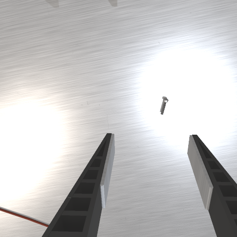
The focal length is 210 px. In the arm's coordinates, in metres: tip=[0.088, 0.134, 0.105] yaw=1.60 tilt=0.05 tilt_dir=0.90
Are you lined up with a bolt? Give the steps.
Bolt: pixel (164, 105)
Going straight down, the gripper lands at: (141, 74)
Gap right in the image ≈ 0.025 m
Gap up in the image ≈ -0.035 m
Image right, in the arm's axes = (cos(yaw), sin(yaw)) = (cos(1.60), sin(1.60)) = (-0.029, 1.000)
Image up, in the arm's axes = (-sin(yaw), cos(yaw)) = (-1.000, -0.029)
Move = gap right × image right + gap up × image up = 0.025 × (-0.029, 1.000) + (-0.035) × (-1.000, -0.029) = (0.034, 0.026) m
Goal = tip + move = (0.088, 0.134) + (0.034, 0.026) = (0.122, 0.160) m
Length of the move = √(0.034² + 0.026²) = 0.043 m
Lined up (within 0.02 m)? 0.043 ≥ 0.02, so no
